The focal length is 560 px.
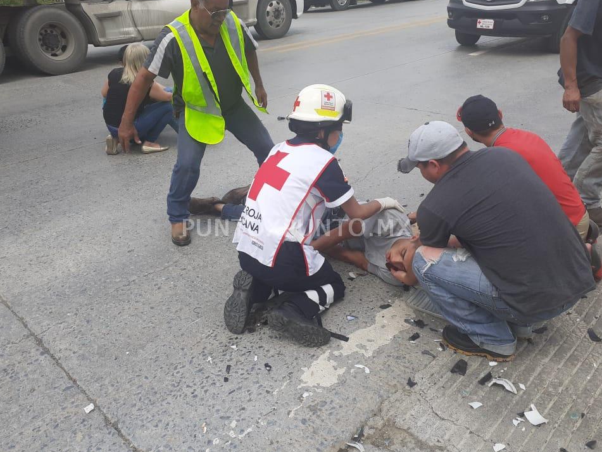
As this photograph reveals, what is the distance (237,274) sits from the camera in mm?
3242

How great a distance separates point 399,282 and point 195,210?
1.97 meters

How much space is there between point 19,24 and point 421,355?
9.11 metres

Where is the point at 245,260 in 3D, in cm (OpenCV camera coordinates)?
(-32, 20, 321)

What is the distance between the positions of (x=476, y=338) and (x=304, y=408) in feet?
3.15

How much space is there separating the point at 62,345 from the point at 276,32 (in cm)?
1094

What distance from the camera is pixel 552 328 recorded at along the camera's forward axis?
3.11 m

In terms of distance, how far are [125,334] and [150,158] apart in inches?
129

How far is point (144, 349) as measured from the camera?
309cm

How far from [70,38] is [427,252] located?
29.6 feet

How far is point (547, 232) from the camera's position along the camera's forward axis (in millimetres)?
2600

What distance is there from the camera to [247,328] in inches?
127

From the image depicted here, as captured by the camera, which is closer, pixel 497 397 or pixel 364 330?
pixel 497 397

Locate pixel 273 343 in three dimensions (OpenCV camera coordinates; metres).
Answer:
(-0.15, 0.65, 3.10)

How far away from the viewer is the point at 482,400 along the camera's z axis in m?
2.64

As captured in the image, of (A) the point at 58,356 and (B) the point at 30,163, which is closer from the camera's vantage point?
(A) the point at 58,356

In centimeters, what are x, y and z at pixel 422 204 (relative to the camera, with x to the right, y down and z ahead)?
(61, -11, 280)

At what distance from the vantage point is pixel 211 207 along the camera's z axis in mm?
4705

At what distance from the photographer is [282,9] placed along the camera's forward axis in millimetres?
12602

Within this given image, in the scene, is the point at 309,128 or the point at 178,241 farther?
the point at 178,241

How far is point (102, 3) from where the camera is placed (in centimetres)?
996

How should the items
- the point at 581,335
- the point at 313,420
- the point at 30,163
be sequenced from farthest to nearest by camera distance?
the point at 30,163, the point at 581,335, the point at 313,420

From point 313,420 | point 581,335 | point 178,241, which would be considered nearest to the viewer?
point 313,420
